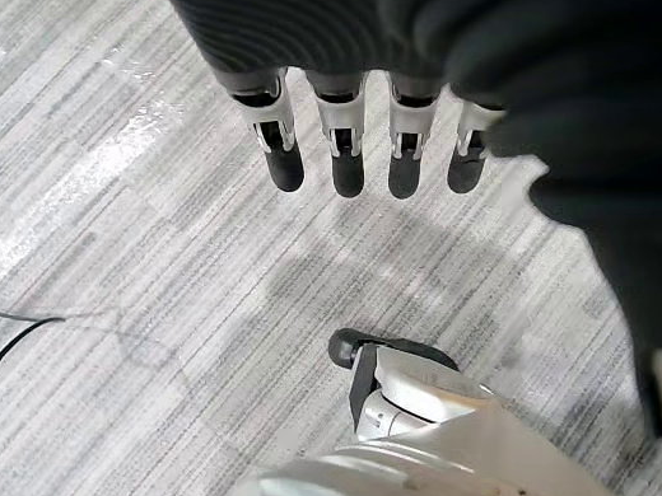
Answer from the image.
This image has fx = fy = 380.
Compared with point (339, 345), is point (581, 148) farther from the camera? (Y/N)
N.
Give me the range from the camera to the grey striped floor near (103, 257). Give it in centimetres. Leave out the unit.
59.5
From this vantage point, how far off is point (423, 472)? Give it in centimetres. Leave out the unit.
18.8
